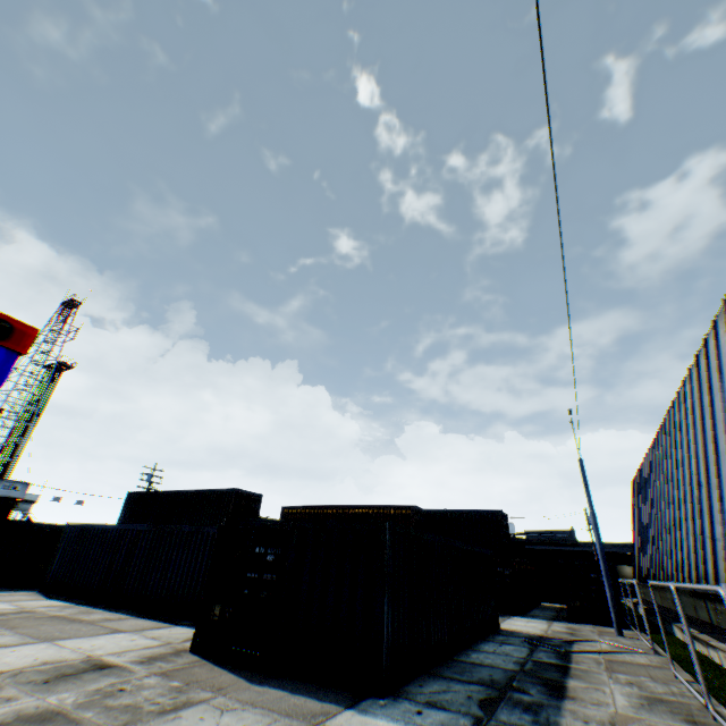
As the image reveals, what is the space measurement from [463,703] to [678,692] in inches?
225

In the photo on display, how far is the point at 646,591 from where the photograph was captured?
28594 mm

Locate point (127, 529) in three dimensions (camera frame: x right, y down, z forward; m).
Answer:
(-10.59, 7.48, 16.33)

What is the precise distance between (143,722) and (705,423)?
2014 cm

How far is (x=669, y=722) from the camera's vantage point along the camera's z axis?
6.48 meters

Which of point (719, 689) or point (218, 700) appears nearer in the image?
point (218, 700)

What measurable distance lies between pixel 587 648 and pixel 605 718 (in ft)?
26.3

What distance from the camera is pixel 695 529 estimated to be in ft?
52.0

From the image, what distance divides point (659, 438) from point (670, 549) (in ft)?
22.9

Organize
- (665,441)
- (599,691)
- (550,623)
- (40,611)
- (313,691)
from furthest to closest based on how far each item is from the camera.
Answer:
(665,441)
(550,623)
(40,611)
(599,691)
(313,691)

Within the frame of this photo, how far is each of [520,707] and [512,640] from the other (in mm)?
7863

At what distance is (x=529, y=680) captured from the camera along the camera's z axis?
843 centimetres

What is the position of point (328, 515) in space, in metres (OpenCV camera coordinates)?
(-2.78, 12.27, 29.20)

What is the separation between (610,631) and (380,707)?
17108 mm

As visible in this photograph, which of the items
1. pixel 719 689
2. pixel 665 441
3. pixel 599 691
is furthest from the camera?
pixel 665 441

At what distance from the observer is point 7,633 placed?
30.6ft

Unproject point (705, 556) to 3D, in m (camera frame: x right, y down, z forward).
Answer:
(13.70, 7.75, 14.54)

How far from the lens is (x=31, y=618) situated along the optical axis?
11234mm

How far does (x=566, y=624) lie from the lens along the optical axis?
18.4m

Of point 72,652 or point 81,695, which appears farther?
point 72,652

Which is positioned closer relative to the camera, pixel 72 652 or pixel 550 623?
pixel 72 652

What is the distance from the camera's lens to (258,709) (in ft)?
19.1

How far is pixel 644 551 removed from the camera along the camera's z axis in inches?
1110
